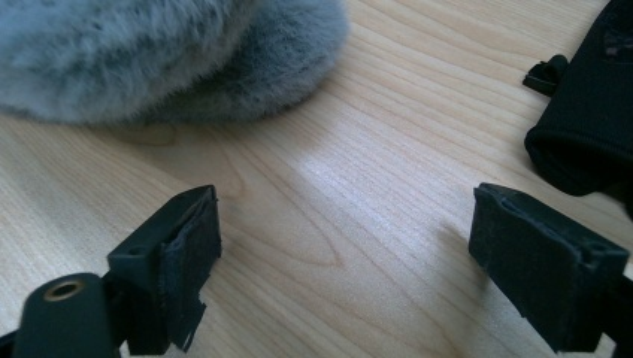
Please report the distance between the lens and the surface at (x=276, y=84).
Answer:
119 mm.
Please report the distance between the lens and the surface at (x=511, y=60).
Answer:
143 mm.
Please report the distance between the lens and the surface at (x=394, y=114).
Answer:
128 mm.
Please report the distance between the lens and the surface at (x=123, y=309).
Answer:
55 mm.
